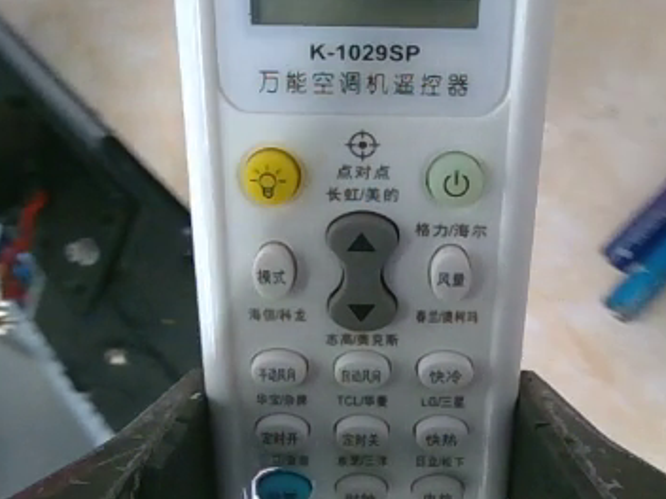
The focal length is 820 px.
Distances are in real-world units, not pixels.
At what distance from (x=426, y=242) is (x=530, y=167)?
0.02 metres

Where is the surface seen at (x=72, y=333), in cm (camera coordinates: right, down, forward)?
(-13.0, 4.3, 42.2)

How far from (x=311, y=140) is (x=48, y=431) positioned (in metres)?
0.38

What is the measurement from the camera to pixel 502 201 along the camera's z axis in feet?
0.36

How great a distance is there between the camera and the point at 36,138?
0.43 metres

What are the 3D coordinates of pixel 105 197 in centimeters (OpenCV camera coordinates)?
(-10.7, -2.4, 39.7)

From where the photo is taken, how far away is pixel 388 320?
0.383 feet

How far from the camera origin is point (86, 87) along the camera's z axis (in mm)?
423

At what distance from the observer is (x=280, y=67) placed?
0.346 ft

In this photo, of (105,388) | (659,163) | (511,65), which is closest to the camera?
(511,65)

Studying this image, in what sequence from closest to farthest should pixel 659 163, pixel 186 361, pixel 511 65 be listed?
pixel 511 65
pixel 659 163
pixel 186 361

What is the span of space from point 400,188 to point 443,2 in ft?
0.08

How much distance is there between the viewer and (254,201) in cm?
11.2

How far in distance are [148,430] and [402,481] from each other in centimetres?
4.1

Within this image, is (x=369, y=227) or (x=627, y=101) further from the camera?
(x=627, y=101)

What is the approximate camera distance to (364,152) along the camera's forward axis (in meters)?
0.11

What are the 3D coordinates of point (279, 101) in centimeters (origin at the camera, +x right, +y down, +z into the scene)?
(-0.7, -1.9, 10.7)

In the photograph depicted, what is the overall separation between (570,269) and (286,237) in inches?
6.19

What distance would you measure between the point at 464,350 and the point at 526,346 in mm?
148

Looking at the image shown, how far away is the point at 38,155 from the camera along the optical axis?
431 millimetres

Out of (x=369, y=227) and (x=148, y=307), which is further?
(x=148, y=307)

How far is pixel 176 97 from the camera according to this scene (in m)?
0.38

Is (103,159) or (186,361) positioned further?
(103,159)
